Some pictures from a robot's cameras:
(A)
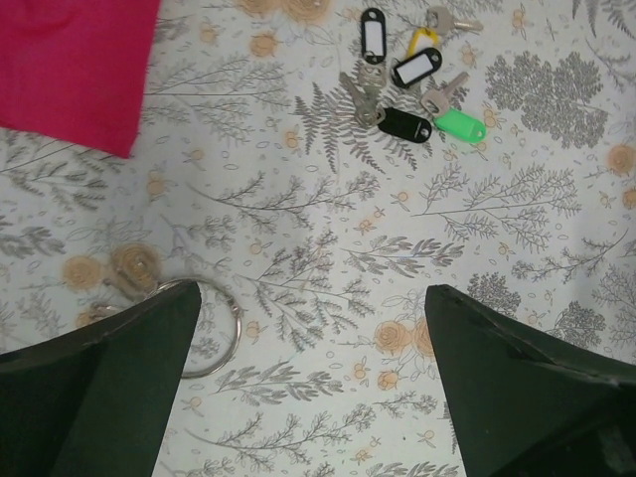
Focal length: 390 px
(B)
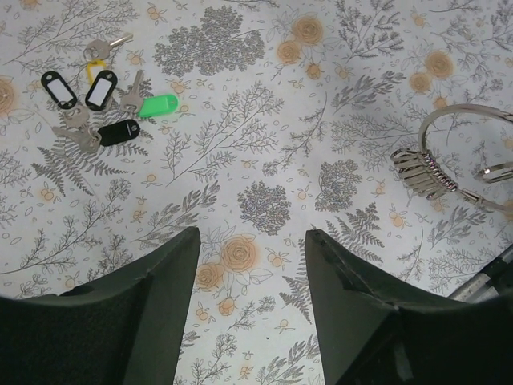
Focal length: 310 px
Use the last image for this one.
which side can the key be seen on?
left
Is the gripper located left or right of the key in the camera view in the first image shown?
left
